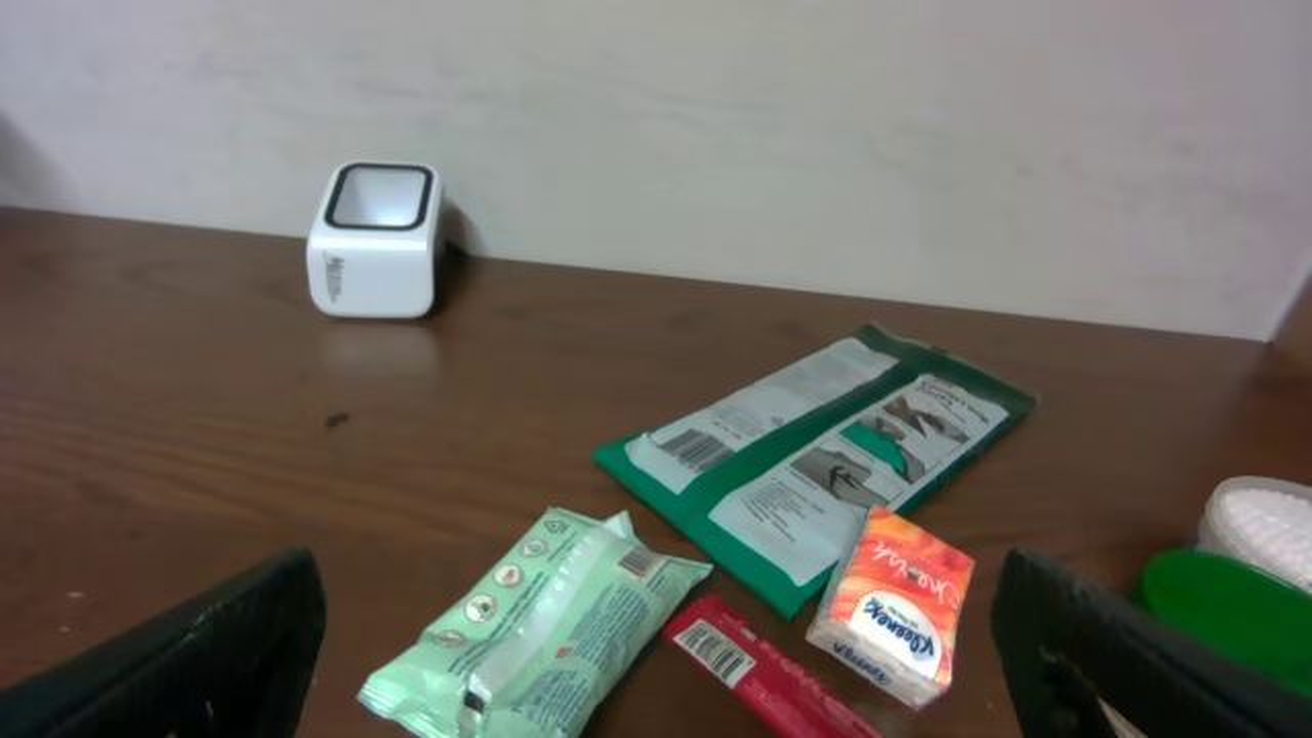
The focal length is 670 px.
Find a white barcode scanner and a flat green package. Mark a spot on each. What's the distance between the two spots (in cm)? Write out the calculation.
White barcode scanner: at (374, 238), depth ≈ 47.9 cm
Flat green package: at (821, 462), depth ≈ 37.2 cm
Gap across the image ≈ 32.9 cm
Depth gap = 47.9 − 37.2 = 10.7 cm
Distance = √(gap across the image² + depth gap²) = √(32.9² + 10.7²) = 34.6 cm
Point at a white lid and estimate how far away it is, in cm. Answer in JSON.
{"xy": [1261, 515], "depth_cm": 26.9}
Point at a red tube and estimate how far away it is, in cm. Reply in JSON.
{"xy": [769, 677], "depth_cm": 26.7}
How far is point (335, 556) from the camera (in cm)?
30.6
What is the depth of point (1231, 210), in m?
0.561
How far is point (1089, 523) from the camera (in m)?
0.374
